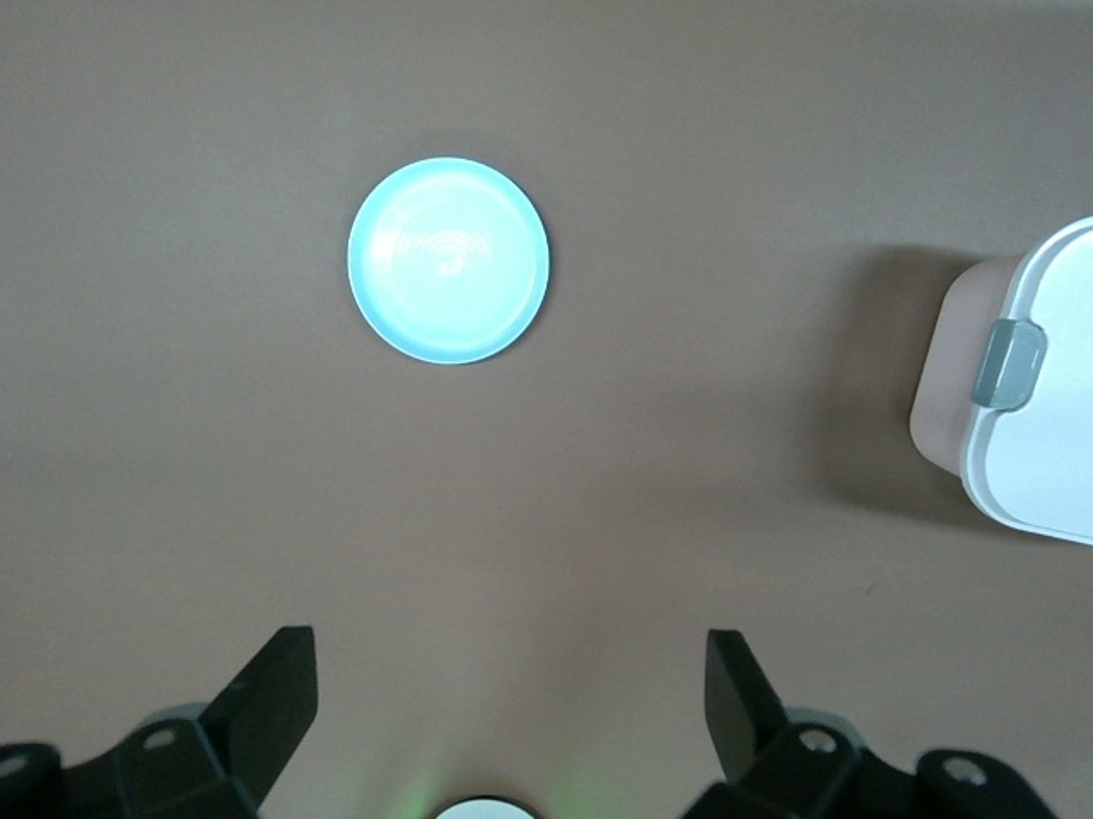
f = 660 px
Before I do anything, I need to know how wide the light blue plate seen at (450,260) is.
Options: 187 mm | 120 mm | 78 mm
187 mm
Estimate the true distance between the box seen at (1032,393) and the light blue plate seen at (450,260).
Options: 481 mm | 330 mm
481 mm
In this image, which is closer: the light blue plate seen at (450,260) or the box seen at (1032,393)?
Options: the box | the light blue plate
the box
